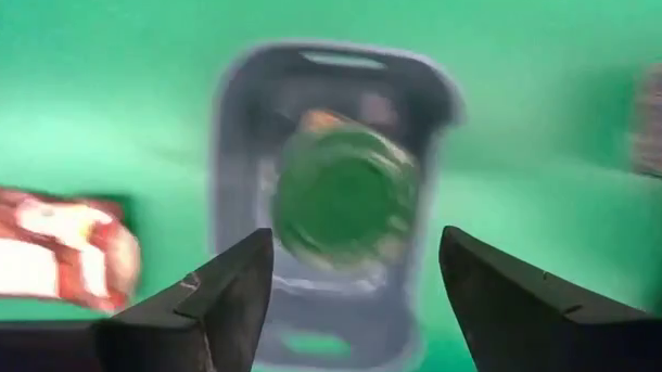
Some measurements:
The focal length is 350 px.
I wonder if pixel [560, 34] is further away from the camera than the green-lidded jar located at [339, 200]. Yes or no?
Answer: yes
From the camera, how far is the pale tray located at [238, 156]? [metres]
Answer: It's roughly 0.171 metres from the lens.
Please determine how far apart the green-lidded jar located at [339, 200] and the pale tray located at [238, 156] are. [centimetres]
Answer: That's roughly 8.3 centimetres.
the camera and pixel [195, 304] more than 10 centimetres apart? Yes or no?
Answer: no
